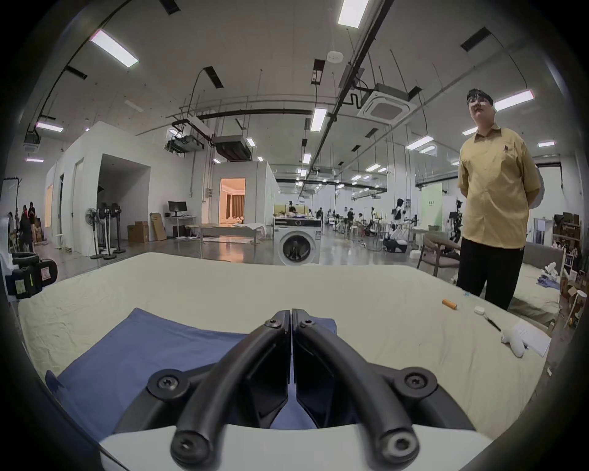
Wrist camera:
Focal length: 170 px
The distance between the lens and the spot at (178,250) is 3.535 metres.
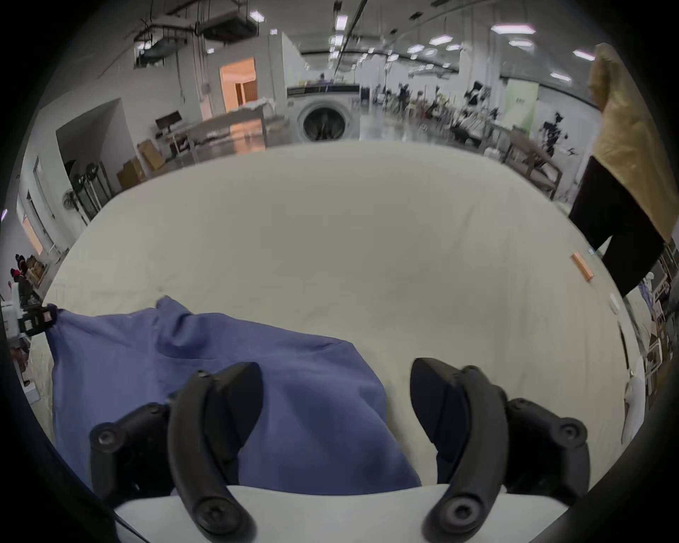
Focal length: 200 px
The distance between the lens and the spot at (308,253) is 0.234 metres.
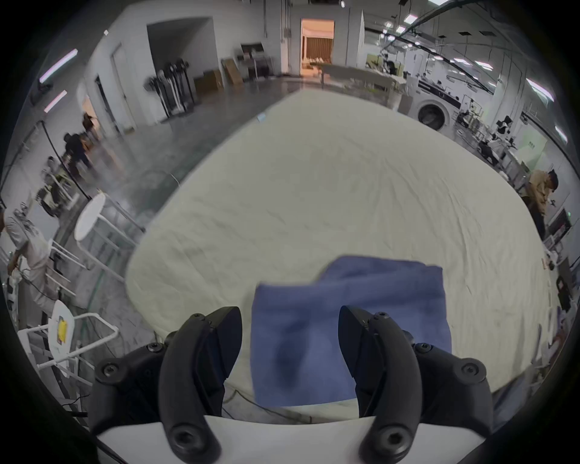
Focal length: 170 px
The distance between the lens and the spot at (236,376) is 0.144 metres.
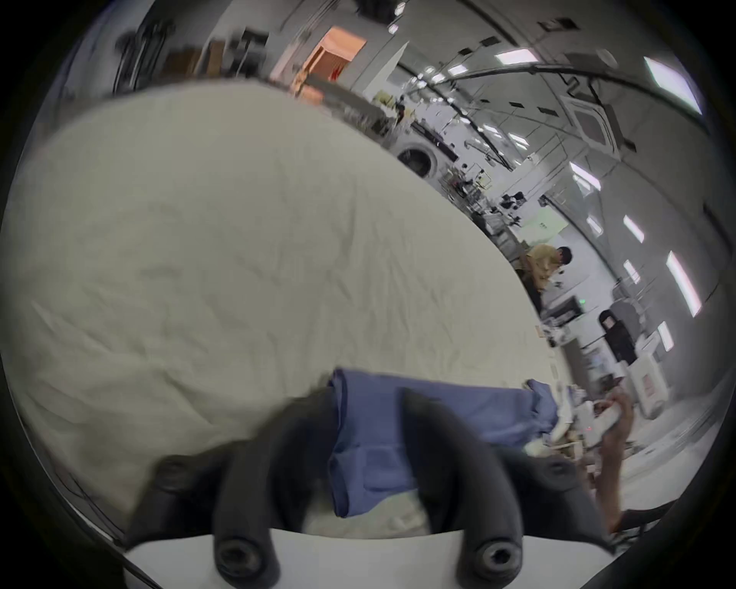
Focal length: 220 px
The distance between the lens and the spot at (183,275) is 0.116 metres.
